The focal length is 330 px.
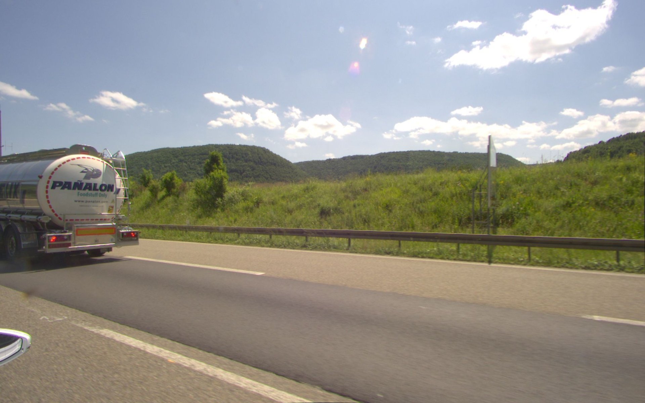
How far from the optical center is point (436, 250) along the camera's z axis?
10939mm

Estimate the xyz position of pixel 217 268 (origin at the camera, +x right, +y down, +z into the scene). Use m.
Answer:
(-2.76, 1.54, 8.61)

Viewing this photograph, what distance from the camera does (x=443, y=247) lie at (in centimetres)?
1122

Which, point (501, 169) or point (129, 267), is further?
point (501, 169)

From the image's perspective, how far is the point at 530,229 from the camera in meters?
12.5

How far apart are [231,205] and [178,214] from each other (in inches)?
176

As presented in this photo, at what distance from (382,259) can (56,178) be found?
946 cm

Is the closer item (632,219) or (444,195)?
(632,219)

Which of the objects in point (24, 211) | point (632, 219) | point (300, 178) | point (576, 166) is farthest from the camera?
point (300, 178)

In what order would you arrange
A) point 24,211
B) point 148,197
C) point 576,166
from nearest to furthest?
1. point 24,211
2. point 576,166
3. point 148,197

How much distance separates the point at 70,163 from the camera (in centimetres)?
903

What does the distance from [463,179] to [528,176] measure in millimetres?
2761

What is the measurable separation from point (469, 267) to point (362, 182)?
38.0 feet

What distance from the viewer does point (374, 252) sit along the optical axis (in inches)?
467

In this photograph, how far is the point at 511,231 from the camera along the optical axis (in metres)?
12.8

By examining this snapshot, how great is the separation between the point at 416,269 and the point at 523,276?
8.01 feet

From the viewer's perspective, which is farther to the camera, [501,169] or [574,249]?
[501,169]

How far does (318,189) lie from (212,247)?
8.95m

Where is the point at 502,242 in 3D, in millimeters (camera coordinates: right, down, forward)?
(5464, 1033, 10040)

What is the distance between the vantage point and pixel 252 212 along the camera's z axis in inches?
831

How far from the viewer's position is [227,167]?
128ft

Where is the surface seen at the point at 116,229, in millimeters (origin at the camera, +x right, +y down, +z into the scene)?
(-6016, 624, 9586)

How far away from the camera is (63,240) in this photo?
878 cm
